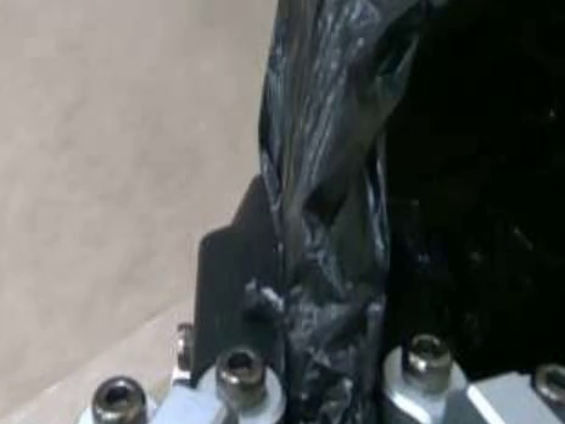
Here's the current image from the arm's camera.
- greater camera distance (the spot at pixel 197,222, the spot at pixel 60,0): The spot at pixel 60,0.
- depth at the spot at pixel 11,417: 45.3 cm.
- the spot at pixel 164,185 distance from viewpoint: 55.5 cm.
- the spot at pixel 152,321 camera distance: 48.7 cm.
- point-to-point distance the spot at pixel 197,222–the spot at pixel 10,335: 17.8 cm.
